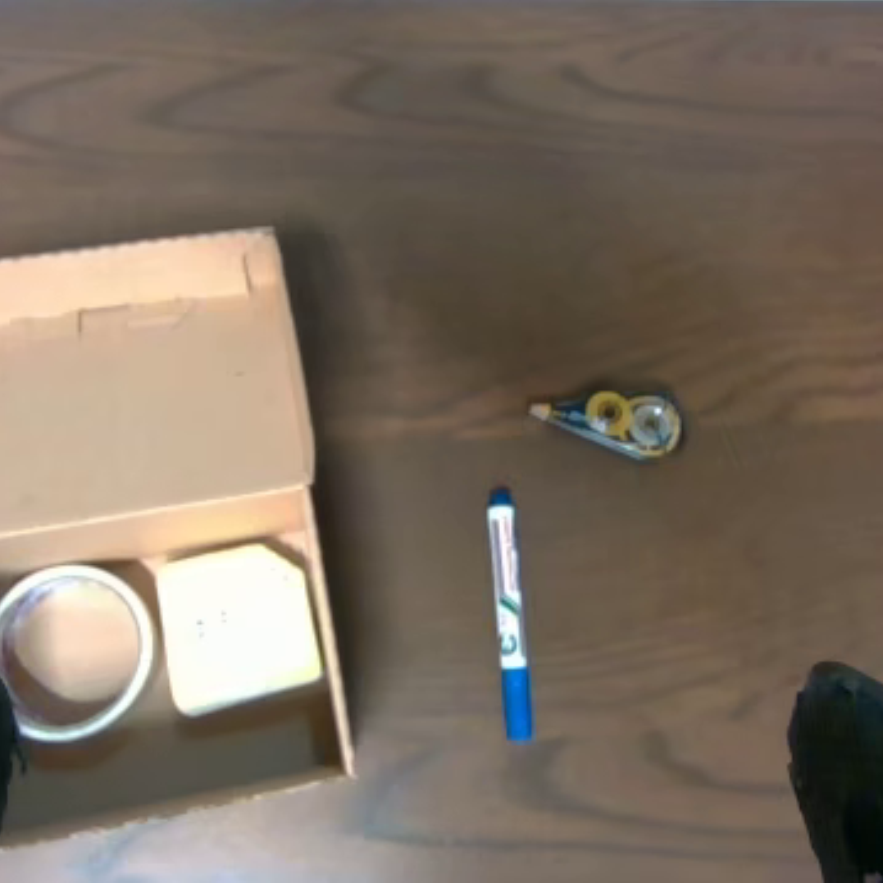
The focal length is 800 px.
Projected onto the approach axis, the distance from the fingertips to the small correction tape dispenser at [613, 424] comes to 0.384 m.
In the photo, the small correction tape dispenser at [613, 424] is found to the right of the gripper.
